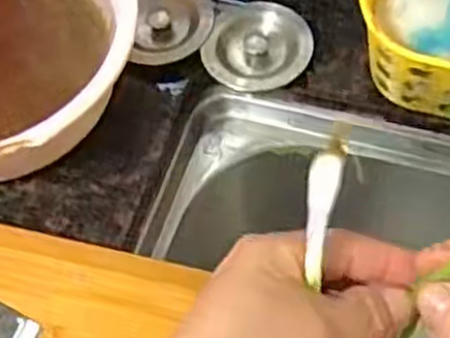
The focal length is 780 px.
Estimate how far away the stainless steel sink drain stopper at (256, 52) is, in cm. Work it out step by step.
Edges: (199, 50), (314, 50)
Actual size ≈ 9.0 cm
Apparent size = 314 - 199 = 115 px
Depth = focal length * actual size / apparent size = 780 * 9.0 / 115 = 61.0 cm
